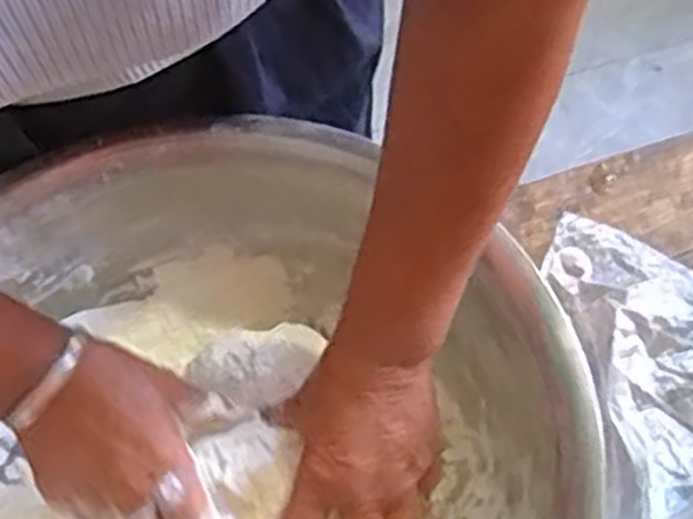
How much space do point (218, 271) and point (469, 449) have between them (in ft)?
0.647

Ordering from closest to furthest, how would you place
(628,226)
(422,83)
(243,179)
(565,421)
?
(422,83) < (565,421) < (243,179) < (628,226)

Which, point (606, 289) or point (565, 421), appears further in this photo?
point (606, 289)

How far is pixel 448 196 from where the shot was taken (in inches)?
16.29

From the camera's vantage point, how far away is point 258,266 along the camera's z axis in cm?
61.0

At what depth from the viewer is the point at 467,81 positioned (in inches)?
15.23

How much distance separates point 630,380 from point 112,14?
40.3 centimetres

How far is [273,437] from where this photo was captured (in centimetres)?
51.3

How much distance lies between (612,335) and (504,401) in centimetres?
9.9

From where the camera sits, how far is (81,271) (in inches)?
23.09

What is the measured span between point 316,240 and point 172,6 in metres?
0.312

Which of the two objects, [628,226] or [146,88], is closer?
[146,88]

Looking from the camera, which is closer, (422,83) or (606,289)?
(422,83)

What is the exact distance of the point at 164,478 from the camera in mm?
453

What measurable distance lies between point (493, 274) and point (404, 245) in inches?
3.59

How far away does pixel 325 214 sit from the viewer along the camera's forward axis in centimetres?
57.8

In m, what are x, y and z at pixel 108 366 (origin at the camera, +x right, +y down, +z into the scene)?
(-0.112, 0.053, 0.465)

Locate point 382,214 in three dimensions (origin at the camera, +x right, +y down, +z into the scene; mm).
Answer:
(18, -21, 437)

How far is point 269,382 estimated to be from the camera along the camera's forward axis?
0.558 meters

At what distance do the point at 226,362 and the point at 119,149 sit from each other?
0.136 metres

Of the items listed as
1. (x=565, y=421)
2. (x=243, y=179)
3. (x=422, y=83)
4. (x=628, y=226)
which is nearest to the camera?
(x=422, y=83)

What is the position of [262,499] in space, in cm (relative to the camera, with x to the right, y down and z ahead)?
(-4.3, 12.8, 49.8)

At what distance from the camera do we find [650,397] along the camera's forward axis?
567 mm
